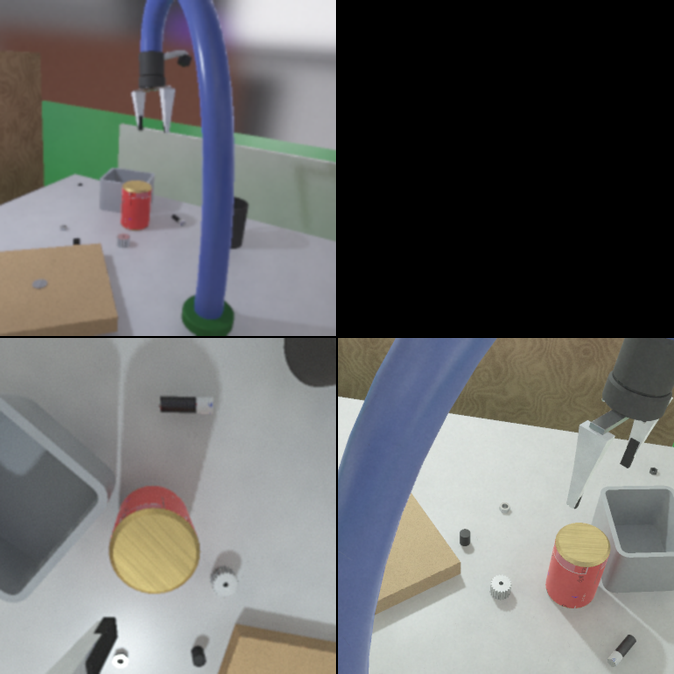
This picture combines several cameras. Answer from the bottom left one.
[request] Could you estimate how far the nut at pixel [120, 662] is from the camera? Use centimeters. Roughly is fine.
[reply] Close to 45 cm.
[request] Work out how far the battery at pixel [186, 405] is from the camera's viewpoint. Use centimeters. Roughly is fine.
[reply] I'd say 38 cm.
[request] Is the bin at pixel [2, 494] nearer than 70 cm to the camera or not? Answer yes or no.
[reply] yes
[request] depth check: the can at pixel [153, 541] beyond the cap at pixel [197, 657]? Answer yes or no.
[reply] no
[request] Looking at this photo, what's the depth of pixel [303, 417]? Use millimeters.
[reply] 399 mm or so.
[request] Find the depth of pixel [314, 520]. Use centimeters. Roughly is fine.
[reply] The camera is 42 cm from pixel [314, 520].
